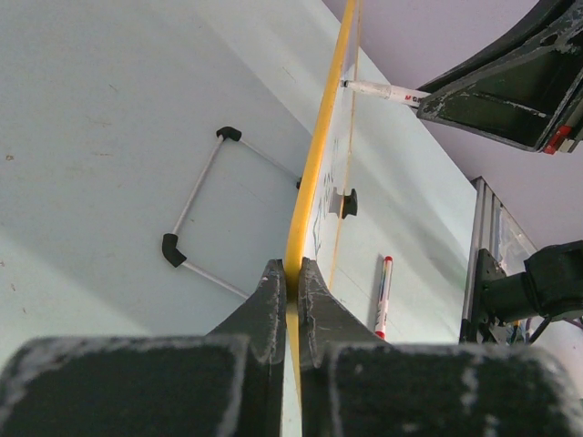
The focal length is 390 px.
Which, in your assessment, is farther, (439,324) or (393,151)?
(393,151)

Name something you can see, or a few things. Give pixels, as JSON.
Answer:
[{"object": "thin wire stand", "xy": [196, 188]}]

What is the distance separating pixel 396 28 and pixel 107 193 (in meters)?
0.604

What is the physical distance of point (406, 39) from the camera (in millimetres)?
693

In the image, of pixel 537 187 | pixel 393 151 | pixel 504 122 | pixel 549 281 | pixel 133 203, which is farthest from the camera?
pixel 537 187

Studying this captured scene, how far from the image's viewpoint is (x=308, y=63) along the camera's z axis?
55.5 centimetres

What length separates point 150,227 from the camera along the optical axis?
0.987 feet

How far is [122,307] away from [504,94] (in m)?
0.284

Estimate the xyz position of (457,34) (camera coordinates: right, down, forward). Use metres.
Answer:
(0.283, -0.314, 0.656)

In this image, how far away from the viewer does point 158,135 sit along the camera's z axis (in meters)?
0.342

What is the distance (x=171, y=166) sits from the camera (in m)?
0.336

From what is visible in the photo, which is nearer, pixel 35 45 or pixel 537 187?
pixel 35 45

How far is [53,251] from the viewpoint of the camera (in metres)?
0.252

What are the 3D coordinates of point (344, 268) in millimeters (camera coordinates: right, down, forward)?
(57, 53, 419)

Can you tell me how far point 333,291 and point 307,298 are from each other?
0.979ft

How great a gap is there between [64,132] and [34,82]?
1.74 inches

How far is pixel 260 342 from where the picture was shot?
0.246 feet

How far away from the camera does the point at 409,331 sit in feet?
1.453
